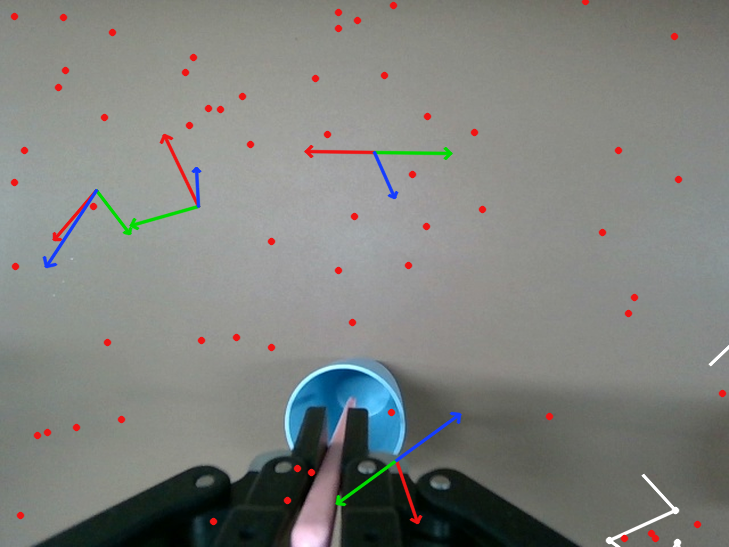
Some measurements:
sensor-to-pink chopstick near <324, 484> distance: 11.9 centimeters
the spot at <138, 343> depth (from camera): 41.6 centimeters
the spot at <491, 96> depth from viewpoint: 38.9 centimeters
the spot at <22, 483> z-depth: 42.3 centimeters
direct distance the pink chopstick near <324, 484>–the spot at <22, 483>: 46.6 centimeters
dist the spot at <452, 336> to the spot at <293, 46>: 30.6 centimeters
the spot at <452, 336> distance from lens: 38.5 centimeters
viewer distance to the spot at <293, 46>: 41.1 centimeters
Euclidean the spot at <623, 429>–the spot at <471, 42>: 36.0 centimeters
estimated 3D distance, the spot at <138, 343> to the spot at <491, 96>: 39.8 centimeters
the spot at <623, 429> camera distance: 36.6 centimeters
